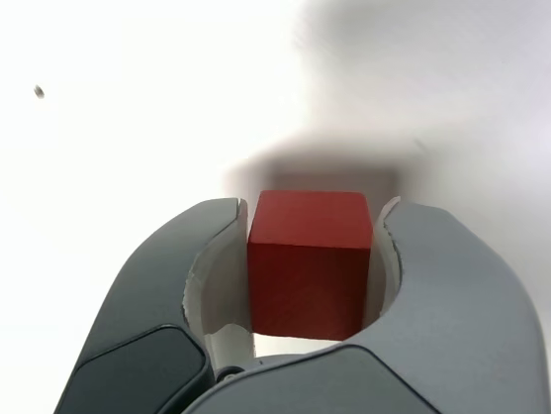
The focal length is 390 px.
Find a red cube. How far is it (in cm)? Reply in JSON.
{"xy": [311, 237], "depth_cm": 11.5}
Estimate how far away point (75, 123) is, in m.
0.179
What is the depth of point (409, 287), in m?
0.072
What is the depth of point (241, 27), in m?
0.148
